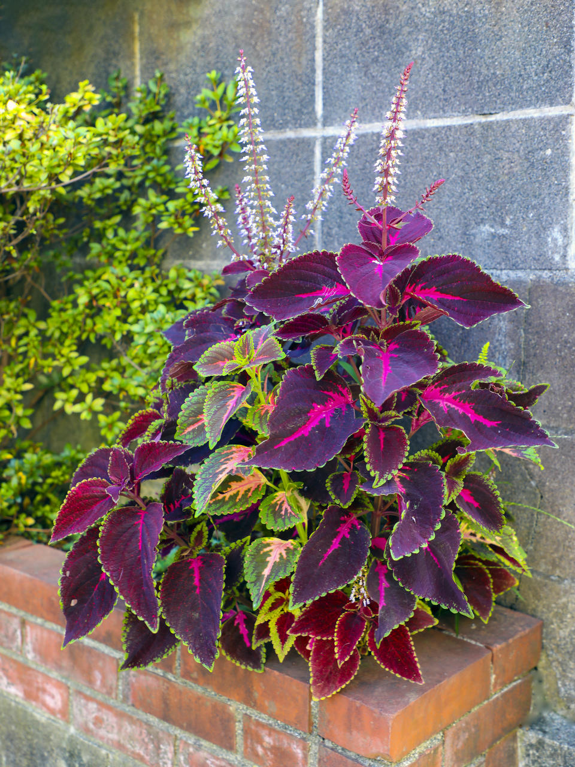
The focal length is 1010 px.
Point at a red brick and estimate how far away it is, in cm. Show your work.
Pixel: (406, 703)
Edges: (326, 738), (489, 658)
Span in pixels = sqrt((489 - 326)^2 + (738 - 658)^2) = 182 px
Actual span: about 17.2 cm
Distance from the camera = focal length * actual span / span in pixels = 1010 * 17.2 / 182 = 95.5 cm
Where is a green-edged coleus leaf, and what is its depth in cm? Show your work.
Pixel: (133, 556)
Edges: (129, 506), (152, 630)
Span in pixels = sqrt((152 - 129)^2 + (630 - 506)^2) = 126 px
Actual span: about 11.8 cm
Distance from the camera = focal length * actual span / span in pixels = 1010 * 11.8 / 126 = 94.6 cm
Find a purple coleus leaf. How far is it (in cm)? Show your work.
Pixel: (481, 416)
Edges: (422, 393), (554, 446)
Span in pixels = sqrt((554 - 422)^2 + (446 - 393)^2) = 142 px
Actual span: about 13.0 cm
Distance from the camera = focal length * actual span / span in pixels = 1010 * 13.0 / 142 = 92.5 cm
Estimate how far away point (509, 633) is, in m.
1.103
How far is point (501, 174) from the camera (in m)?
1.130
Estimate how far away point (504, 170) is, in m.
1.128
